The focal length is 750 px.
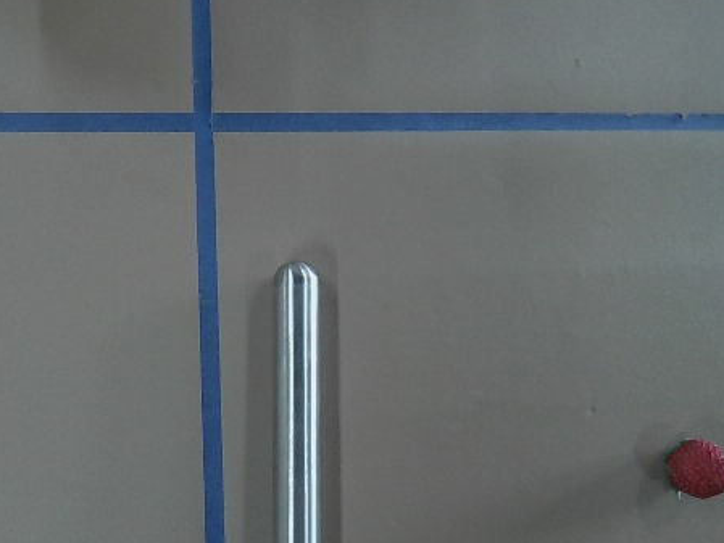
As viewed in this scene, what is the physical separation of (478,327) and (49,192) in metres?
0.233

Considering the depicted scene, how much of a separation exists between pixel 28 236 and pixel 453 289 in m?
0.221

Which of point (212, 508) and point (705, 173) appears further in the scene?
point (705, 173)

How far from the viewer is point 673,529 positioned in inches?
16.63

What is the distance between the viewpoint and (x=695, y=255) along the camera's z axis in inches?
17.02

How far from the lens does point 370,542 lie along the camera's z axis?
390mm

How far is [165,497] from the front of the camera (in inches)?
14.58

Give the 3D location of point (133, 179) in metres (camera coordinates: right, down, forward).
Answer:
(-0.116, -0.047, 0.375)

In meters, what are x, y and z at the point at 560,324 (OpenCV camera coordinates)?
(0.107, 0.029, 0.415)

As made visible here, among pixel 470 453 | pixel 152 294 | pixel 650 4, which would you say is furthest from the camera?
pixel 650 4

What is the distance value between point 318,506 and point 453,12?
0.885 feet

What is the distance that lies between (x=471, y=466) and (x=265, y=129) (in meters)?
0.208

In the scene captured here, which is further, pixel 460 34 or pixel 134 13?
pixel 460 34

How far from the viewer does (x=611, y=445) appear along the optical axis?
41.8 centimetres

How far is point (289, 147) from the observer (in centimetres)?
39.1

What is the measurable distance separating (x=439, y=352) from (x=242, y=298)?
108 millimetres

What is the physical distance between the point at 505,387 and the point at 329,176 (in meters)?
0.147

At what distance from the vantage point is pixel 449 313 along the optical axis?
0.404m

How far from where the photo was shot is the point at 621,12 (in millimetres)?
430

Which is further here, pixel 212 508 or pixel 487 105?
pixel 487 105

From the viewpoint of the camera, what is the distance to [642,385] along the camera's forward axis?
423 millimetres

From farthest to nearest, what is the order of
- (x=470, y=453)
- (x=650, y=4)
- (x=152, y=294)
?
(x=650, y=4) → (x=470, y=453) → (x=152, y=294)

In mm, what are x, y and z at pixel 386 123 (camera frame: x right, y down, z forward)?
(13, -78, 402)
